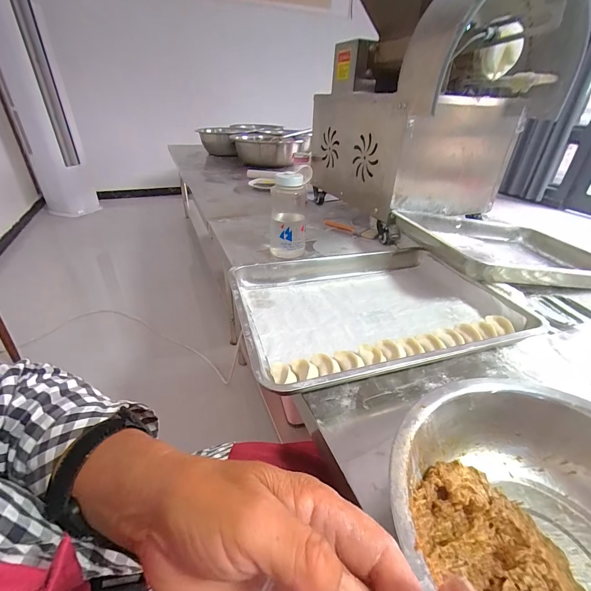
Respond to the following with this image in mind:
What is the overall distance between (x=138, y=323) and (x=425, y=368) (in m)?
1.526

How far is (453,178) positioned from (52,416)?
0.967 meters

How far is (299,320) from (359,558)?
17.56 inches

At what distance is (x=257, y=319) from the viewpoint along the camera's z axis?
1.850 feet

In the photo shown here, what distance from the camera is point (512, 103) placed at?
0.757m

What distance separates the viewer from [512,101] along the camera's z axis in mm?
756

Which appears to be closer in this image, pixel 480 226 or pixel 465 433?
pixel 465 433

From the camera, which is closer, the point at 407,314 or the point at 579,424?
the point at 579,424

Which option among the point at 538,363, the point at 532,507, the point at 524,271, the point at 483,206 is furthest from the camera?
the point at 483,206

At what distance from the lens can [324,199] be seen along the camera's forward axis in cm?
127.1

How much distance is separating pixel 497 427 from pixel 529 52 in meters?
0.821

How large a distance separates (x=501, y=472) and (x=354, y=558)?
0.300 m

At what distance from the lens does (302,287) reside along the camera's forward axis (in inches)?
26.33

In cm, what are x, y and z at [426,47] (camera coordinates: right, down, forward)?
(24.8, -47.0, 59.0)

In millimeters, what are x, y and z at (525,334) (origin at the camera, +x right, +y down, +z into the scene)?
(353, 60, 476)

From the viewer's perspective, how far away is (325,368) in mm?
453

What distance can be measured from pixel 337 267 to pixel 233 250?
1.041 ft

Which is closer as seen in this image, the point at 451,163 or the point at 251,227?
the point at 451,163

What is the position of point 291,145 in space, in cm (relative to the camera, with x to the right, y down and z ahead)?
(-2.7, -90.5, 187.2)

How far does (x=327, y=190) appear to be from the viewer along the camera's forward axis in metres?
1.202

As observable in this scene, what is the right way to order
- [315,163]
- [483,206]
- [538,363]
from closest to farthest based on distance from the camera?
[538,363]
[483,206]
[315,163]

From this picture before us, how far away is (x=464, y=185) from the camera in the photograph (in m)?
0.873

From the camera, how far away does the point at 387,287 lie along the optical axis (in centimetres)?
67.8
